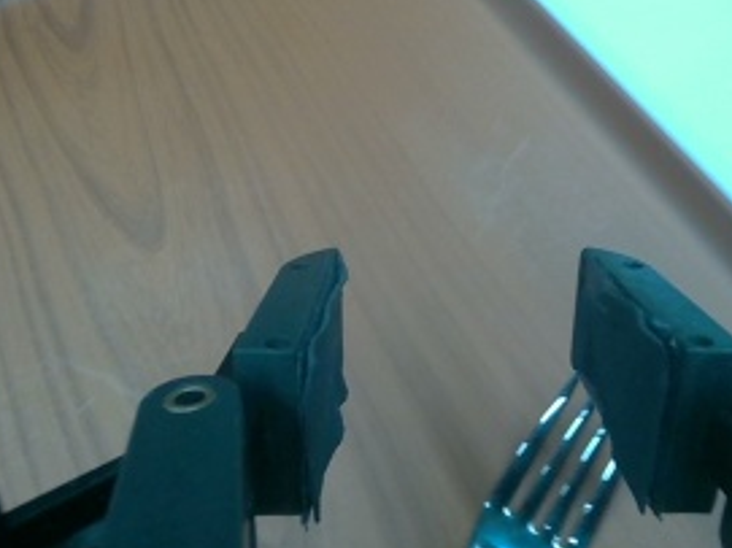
range to the spot at pixel (465, 147): 18.8 cm
metal fork pixel: (552, 473)
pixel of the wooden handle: Not visible
the spot at pixel (471, 292) distance from viewpoint: 16.6 cm
